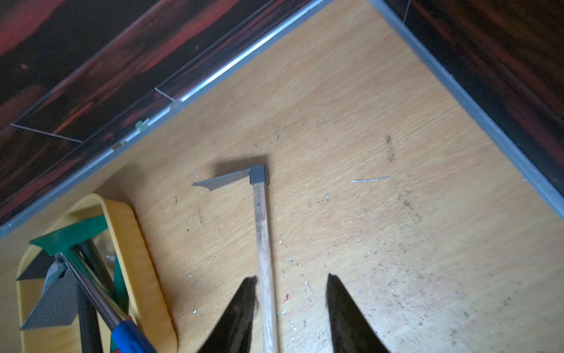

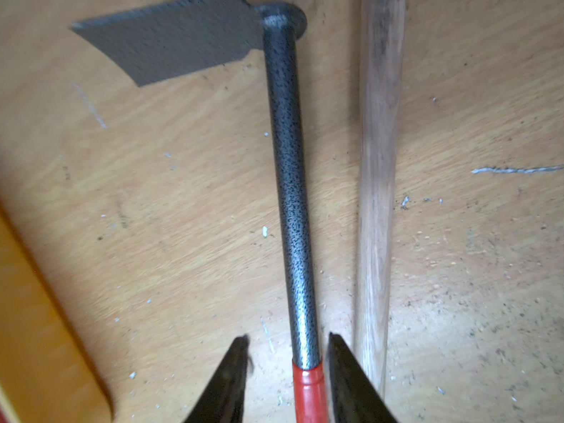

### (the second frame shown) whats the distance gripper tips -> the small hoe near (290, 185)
about 0.098 metres

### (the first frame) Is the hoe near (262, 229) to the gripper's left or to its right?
left

